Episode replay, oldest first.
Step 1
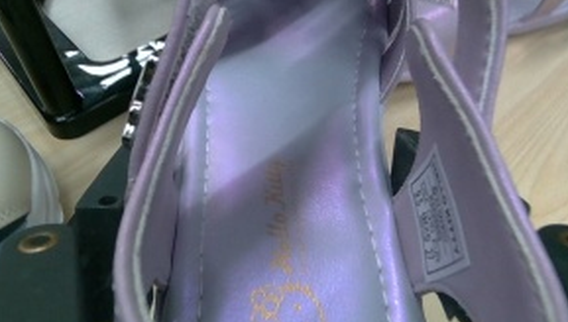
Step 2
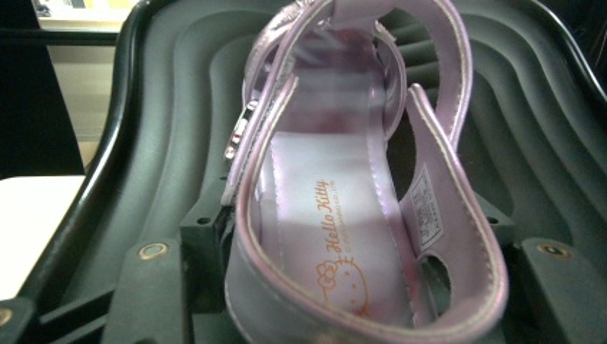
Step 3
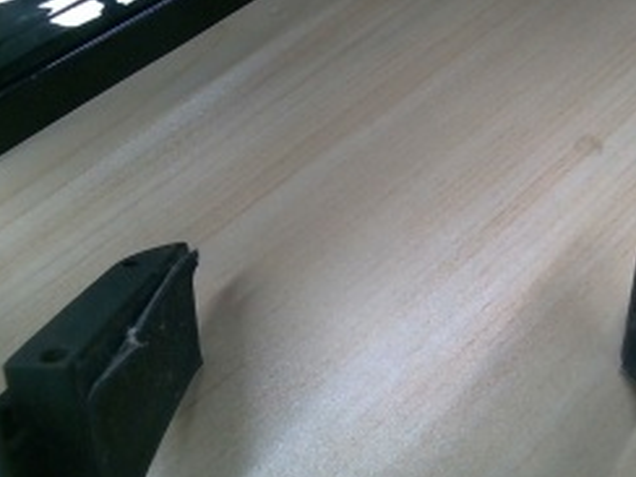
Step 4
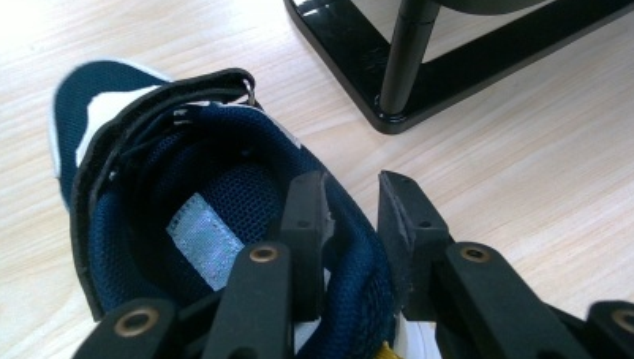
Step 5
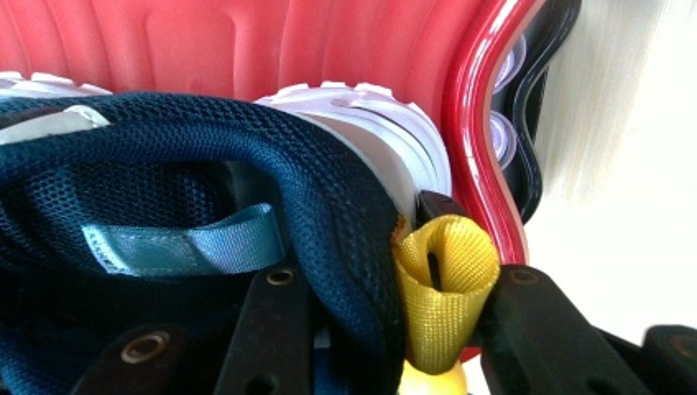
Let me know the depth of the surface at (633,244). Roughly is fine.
0.39 m

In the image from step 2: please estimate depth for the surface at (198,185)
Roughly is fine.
0.14 m

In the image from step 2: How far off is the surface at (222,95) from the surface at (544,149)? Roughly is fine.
0.17 m

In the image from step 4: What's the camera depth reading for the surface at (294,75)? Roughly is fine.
0.22 m

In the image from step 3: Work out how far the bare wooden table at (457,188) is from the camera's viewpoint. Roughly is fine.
0.12 m

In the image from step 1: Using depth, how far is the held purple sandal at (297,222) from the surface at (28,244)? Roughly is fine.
0.05 m

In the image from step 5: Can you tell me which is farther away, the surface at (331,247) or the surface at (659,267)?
The surface at (659,267)

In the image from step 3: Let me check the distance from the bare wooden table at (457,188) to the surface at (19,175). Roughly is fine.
0.09 m

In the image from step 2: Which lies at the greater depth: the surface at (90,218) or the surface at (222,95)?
The surface at (222,95)

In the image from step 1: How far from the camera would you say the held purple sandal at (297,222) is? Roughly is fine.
0.09 m

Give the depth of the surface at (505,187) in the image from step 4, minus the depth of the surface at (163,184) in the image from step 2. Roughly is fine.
0.05 m

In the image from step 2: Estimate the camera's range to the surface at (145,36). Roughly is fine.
0.19 m

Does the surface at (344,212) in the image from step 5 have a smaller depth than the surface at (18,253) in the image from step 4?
Yes

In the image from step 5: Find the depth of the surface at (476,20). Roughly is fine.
0.14 m

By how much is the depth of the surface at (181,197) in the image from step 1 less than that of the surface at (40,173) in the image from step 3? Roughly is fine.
0.04 m

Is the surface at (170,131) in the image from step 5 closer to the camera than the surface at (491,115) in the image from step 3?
Yes

